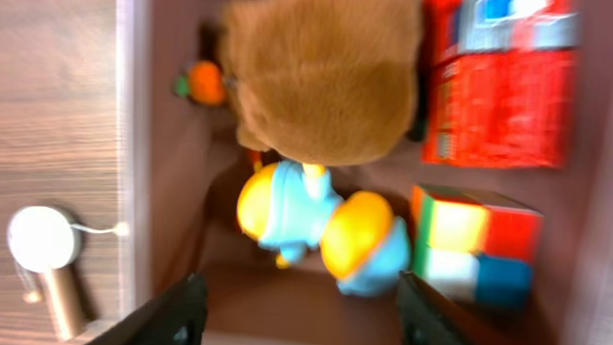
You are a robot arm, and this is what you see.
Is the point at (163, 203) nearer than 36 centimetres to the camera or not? yep
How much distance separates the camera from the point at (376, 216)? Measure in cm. 17.4 centimetres
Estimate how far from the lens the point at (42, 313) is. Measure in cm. 25.1 centimetres
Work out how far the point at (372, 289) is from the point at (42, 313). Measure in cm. 26.4 centimetres
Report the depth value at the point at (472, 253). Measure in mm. 157 millimetres
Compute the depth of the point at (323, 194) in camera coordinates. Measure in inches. 6.9 inches
